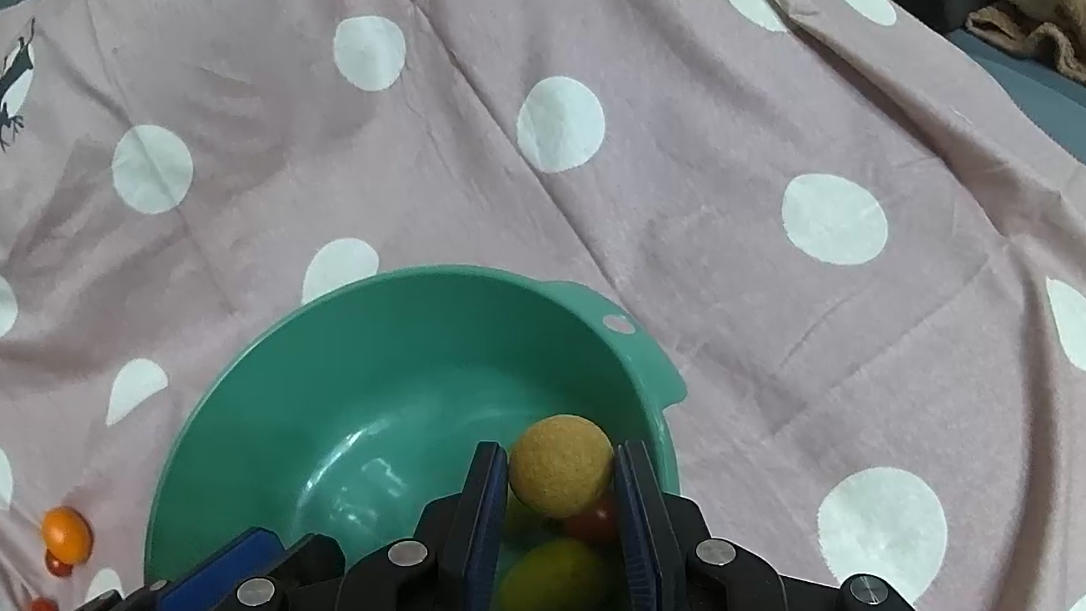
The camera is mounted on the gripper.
How much jaw opening does the yellow-green fruit located at x=564, y=454 require? Use cm.
Answer: 2.3
what is distance of the yellow-green fruit located at x=564, y=454 to the camera
Use cm.
Answer: 11.6
What is the distance between the camera and the green bowl located at x=356, y=413? Use cm.
Answer: 23.9
